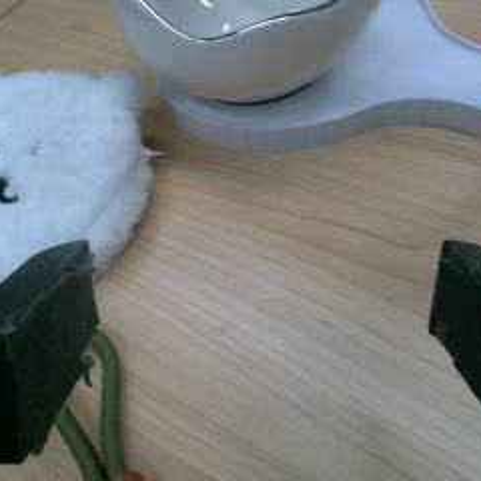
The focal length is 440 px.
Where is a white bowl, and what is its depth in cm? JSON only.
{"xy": [245, 39], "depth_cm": 17.2}
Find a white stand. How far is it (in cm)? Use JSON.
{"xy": [423, 95], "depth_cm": 21.3}
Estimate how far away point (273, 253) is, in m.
0.19
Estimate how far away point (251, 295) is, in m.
0.18
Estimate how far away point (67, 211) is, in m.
0.19
